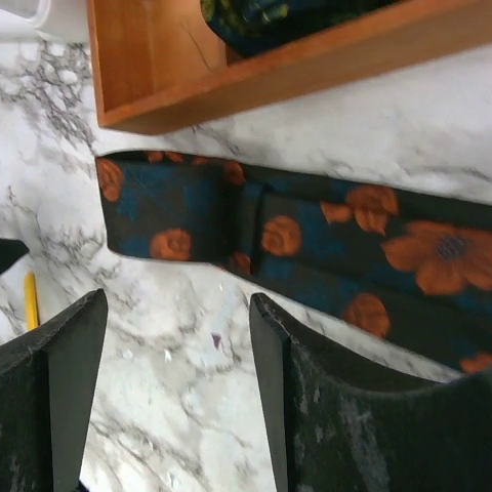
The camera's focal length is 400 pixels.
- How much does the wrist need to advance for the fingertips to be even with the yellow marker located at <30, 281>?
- roughly 0.140 m
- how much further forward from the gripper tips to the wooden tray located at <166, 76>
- roughly 0.166 m
